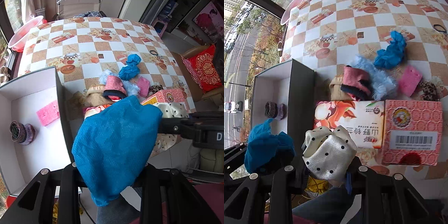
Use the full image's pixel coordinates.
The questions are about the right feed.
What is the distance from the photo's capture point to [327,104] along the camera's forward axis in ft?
0.841

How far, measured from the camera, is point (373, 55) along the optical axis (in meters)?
0.279

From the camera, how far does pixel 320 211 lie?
0.273 meters

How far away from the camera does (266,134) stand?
99mm

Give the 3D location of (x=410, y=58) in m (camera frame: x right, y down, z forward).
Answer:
(0.196, -0.140, 0.238)

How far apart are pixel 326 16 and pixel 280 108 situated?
0.391 meters

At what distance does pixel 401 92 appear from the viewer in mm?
238

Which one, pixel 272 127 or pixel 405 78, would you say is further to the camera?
pixel 272 127

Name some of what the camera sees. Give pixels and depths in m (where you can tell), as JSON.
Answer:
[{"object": "white polka-dot satin cloth", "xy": [331, 157], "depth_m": 0.079}, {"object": "checked table", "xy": [363, 20], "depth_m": 0.290}, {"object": "pink sponge", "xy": [410, 80], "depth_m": 0.222}, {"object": "leopard scrunchie", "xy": [428, 90]}, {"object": "pink knit", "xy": [355, 77], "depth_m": 0.219}, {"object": "crumpled blue cloth", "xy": [392, 52], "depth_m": 0.201}]

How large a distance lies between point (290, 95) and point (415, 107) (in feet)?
0.804

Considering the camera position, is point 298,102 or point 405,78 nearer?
point 405,78

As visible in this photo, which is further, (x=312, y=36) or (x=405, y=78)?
(x=312, y=36)

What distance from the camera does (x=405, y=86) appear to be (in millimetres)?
227

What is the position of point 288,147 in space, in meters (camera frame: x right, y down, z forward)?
(-0.062, 0.046, 0.140)

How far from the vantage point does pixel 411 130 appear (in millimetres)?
112

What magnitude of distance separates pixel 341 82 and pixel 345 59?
0.313 ft

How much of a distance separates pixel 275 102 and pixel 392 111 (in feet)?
1.380

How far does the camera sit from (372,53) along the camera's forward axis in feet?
0.922
